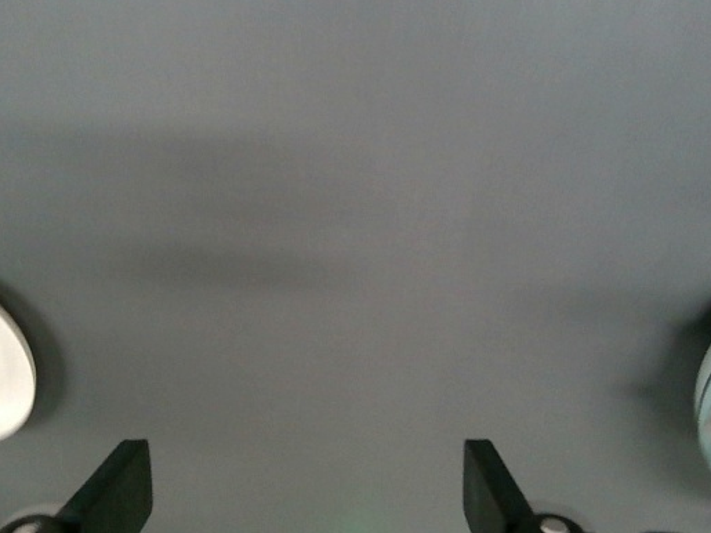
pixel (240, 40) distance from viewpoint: 37.5 centimeters
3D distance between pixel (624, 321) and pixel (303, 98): 32.0 centimeters
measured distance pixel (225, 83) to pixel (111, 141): 10.5 centimeters
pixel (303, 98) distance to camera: 39.0 centimeters
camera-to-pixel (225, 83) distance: 38.8 centimeters
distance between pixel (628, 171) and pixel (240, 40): 29.8 centimeters
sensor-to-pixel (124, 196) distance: 42.9 centimeters
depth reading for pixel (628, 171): 40.1 centimeters
